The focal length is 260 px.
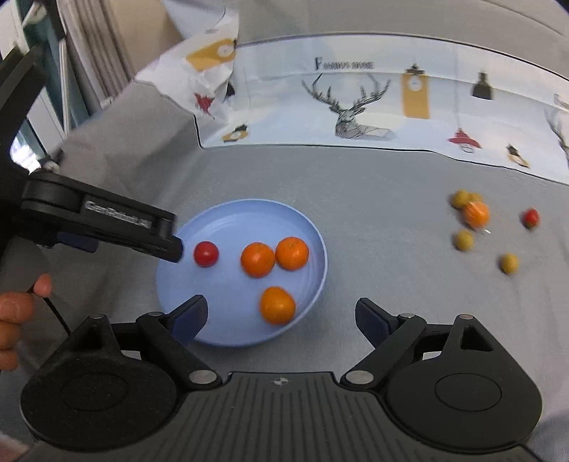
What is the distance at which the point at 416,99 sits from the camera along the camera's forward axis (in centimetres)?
46.4

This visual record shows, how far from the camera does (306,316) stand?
0.263m

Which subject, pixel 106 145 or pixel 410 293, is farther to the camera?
pixel 106 145

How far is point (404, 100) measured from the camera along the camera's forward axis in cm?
47.4

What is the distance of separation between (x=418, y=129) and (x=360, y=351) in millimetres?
443

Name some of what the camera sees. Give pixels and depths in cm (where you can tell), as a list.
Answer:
- small red tomato (530, 217)
- light blue plate (234, 220): 35.0 cm

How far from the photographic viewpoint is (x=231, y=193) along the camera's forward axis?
408 millimetres

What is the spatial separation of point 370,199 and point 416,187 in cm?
8.1

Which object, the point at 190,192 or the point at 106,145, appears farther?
the point at 190,192

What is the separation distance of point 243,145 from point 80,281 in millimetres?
379

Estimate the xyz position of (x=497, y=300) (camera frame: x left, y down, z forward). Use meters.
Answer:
(-0.252, 0.074, 0.231)

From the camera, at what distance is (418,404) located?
0.044 metres

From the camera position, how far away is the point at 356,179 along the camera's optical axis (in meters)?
0.390

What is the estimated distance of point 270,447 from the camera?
0.037 metres

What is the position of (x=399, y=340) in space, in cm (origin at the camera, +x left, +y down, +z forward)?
(-3.7, 3.2, 7.4)

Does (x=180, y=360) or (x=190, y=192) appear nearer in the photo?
(x=180, y=360)

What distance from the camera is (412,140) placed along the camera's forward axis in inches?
17.22

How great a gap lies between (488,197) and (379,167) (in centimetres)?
19.3
